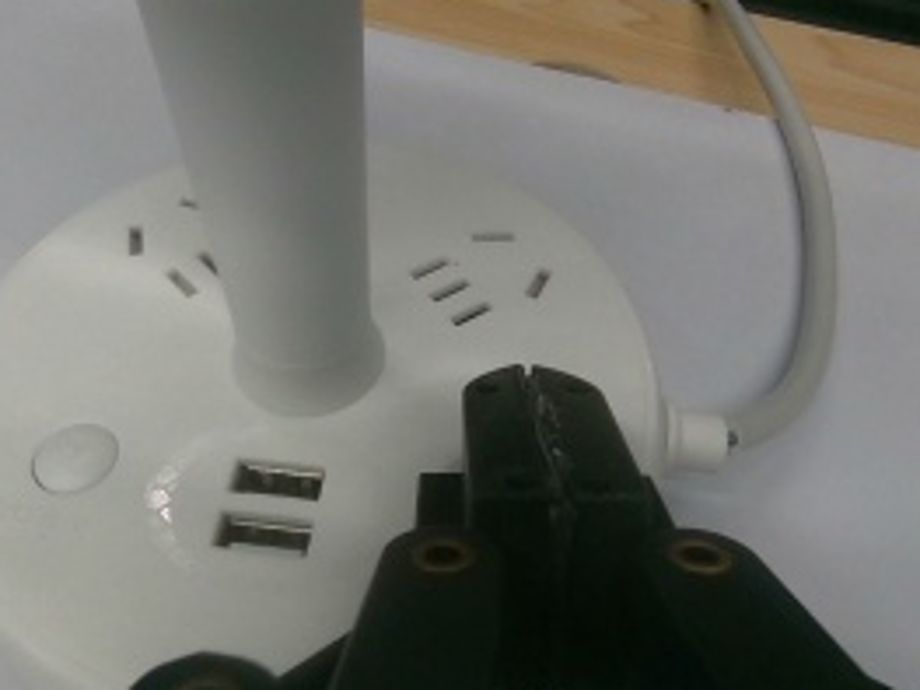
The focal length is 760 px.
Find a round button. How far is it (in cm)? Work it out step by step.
Pixel: (75, 457)
Endpoints: (33, 458), (117, 458)
Size in pixels = 117 - 33 = 84 px
True size ~ 1.3 cm
Distance = focal length * true size / size in pixels = 760 * 1.3 / 84 = 11.8 cm
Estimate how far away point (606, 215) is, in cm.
19.4
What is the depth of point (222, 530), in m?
0.11
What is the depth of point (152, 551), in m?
0.11
